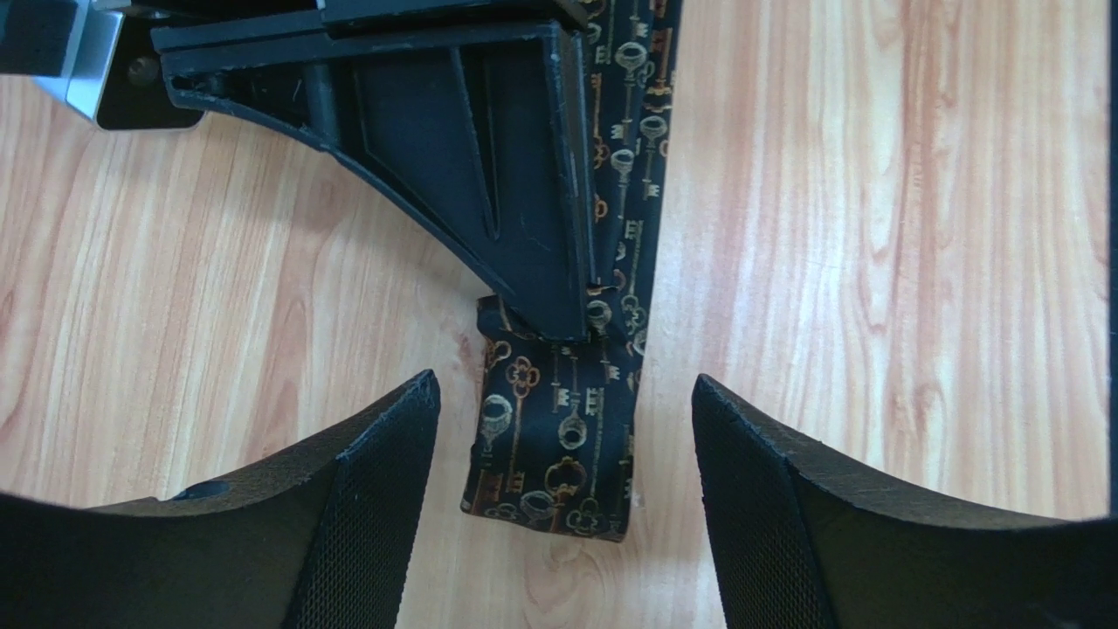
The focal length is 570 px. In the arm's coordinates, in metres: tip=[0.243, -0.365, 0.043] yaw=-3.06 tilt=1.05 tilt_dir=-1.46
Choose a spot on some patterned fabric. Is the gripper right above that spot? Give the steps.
Patterned fabric: at (548, 483)
Spot straight below the gripper: (568, 396)
Gap right in the image ≈ -0.005 m
Gap up in the image ≈ -0.027 m
Image right, in the arm's axes = (cos(yaw), sin(yaw)) = (cos(-3.06), sin(-3.06)) = (-0.997, -0.082)
Image up, in the arm's axes = (-sin(yaw), cos(yaw)) = (0.082, -0.997)
Move = gap right × image right + gap up × image up = -0.005 × (-0.997, -0.082) + (-0.027) × (0.082, -0.997) = (0.003, 0.027) m
New position = tip + move = (0.243, -0.365) + (0.003, 0.027) = (0.246, -0.338) m
Length of the move = √(0.003² + 0.027²) = 0.027 m
Lined up (within 0.02 m)? 0.027 ≥ 0.02, so no
